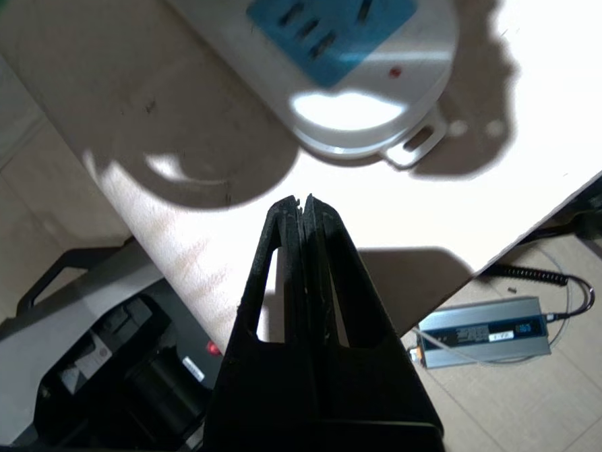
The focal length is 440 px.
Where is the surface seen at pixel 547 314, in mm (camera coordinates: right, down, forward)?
(463, 169, 855)

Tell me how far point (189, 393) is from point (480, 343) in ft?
1.775

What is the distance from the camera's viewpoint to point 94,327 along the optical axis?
0.686 metres

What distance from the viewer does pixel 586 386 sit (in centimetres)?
82.5

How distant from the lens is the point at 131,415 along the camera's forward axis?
0.661m

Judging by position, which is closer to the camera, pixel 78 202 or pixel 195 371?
pixel 195 371

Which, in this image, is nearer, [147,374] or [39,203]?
[147,374]

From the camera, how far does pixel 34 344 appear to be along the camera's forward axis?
23.07 inches

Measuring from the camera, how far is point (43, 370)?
58.0 centimetres

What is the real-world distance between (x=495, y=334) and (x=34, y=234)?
1017 millimetres

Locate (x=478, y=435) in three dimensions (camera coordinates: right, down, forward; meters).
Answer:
(0.329, 0.393, 0.832)

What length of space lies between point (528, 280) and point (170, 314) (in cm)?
68.1

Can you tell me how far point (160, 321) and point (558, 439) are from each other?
0.748 metres

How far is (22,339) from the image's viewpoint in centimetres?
58.3

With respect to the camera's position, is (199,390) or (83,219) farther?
(83,219)

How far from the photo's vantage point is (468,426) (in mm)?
836

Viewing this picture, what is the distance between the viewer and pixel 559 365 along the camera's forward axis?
32.93 inches

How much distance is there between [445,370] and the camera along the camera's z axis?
858 mm

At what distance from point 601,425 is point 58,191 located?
1201 millimetres

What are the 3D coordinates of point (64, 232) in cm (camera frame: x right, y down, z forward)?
(-55.0, 1.5, 94.5)

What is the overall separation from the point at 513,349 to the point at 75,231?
0.942m
